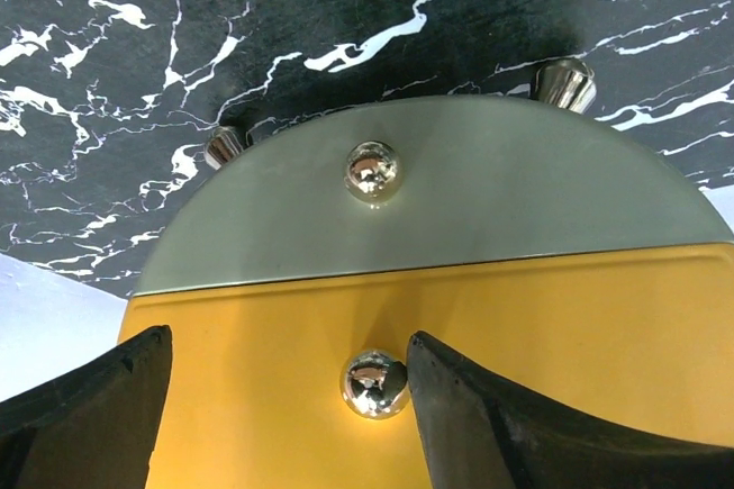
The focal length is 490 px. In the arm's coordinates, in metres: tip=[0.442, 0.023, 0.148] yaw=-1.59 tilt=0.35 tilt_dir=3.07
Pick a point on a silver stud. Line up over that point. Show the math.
Silver stud: pixel (374, 383)
Going straight down, the gripper lands at: (295, 27)
Offset right in the image ≈ 0.027 m
Offset up in the image ≈ -0.005 m
Image right, in the arm's axes = (cos(yaw), sin(yaw)) = (cos(-1.59), sin(-1.59)) = (-0.019, -1.000)
Image up, in the arm's axes = (-sin(yaw), cos(yaw)) = (1.000, -0.019)
Move = offset right · image right + offset up · image up = 0.027 · (-0.019, -1.000) + (-0.005) · (1.000, -0.019) = (-0.006, -0.027) m
Target = tip + move = (0.442, 0.023) + (-0.006, -0.027) = (0.436, -0.004) m
Distance to move = √((-0.006)² + (-0.027)²) = 0.028 m
Lined up before the move (within 0.02 m)? 0.028 ≥ 0.02, so no
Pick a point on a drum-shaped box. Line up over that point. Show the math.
Drum-shaped box: pixel (501, 326)
Going straight down, the gripper lands at: (295, 27)
Offset right in the image ≈ 0.068 m
Offset up in the image ≈ -0.003 m
Image right, in the arm's axes = (cos(yaw), sin(yaw)) = (cos(-1.59), sin(-1.59)) = (-0.019, -1.000)
Image up, in the arm's axes = (-sin(yaw), cos(yaw)) = (1.000, -0.019)
Move = offset right · image right + offset up · image up = 0.068 · (-0.019, -1.000) + (-0.003) · (1.000, -0.019) = (-0.004, -0.068) m
Target = tip + move = (0.442, 0.023) + (-0.004, -0.068) = (0.438, -0.045) m
Distance to move = √((-0.004)² + (-0.068)²) = 0.068 m
Lined up before the move (within 0.02 m)? 0.068 ≥ 0.02, so no
